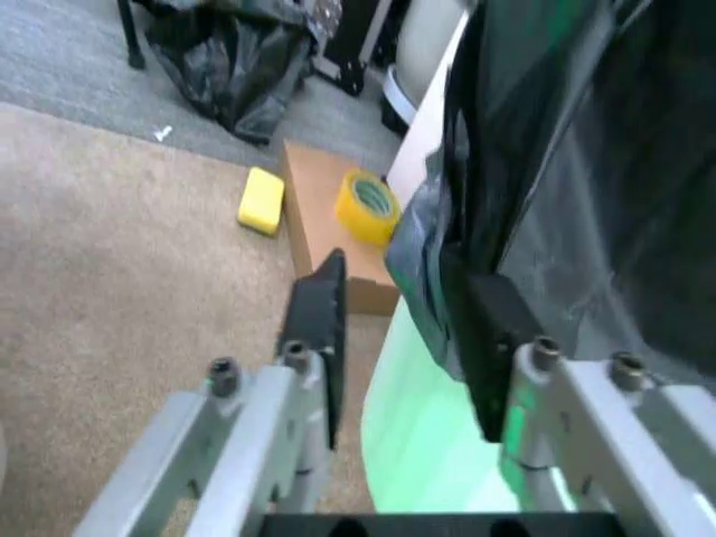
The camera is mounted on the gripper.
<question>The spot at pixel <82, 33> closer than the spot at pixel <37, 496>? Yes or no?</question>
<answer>No.</answer>
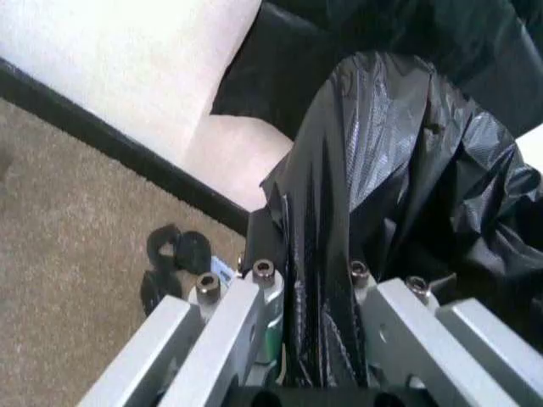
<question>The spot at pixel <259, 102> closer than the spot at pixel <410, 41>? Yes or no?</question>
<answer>No.</answer>
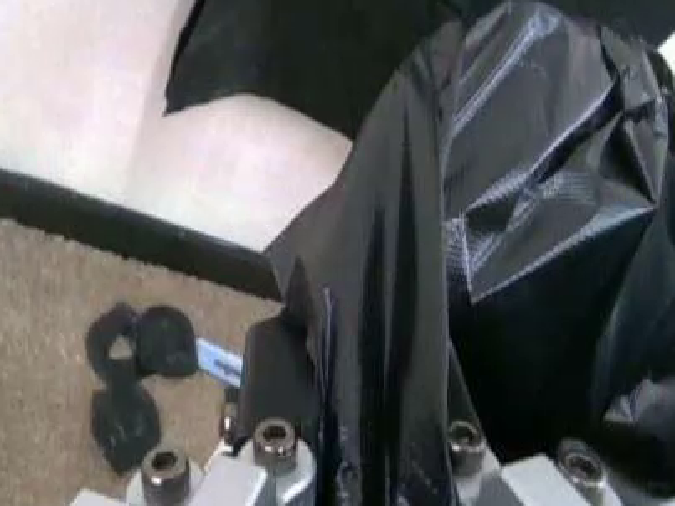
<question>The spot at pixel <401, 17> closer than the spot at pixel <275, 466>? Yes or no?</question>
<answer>No.</answer>
